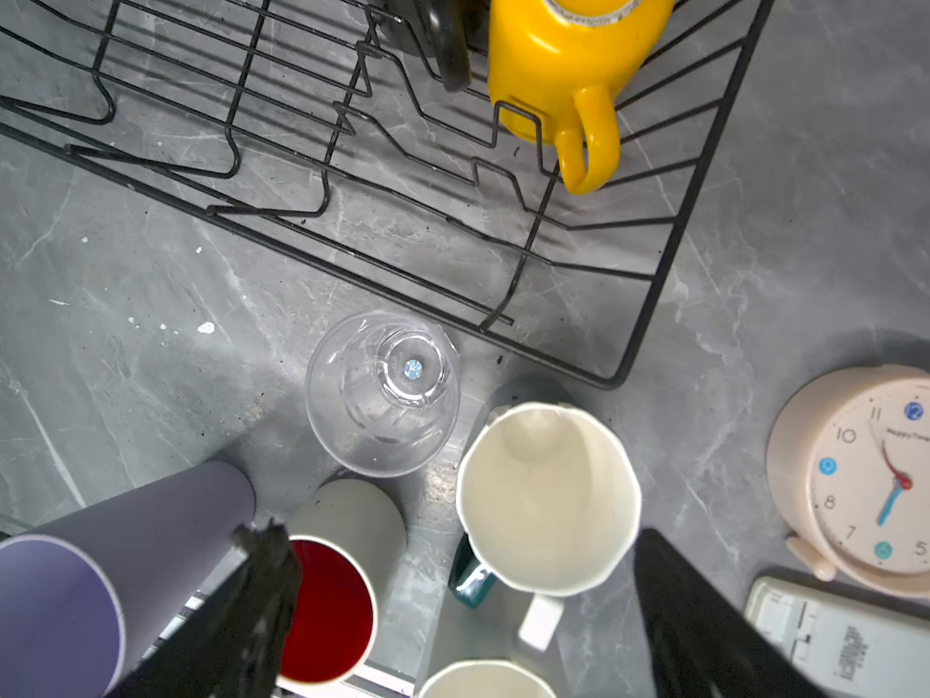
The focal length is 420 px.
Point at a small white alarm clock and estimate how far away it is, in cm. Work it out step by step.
Location: (896, 460)
Edges: (872, 588), (925, 372)
Size in pixels = sqrt((925 - 872)**2 + (588 - 372)**2) = 222 px
True size ~ 12.4 cm
Depth = focal length * true size / size in pixels = 420 * 12.4 / 222 = 23.5 cm
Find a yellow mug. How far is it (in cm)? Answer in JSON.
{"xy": [580, 6], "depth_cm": 17.2}
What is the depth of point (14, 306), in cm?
33.8
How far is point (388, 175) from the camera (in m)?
0.30
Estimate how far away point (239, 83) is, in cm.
29.2
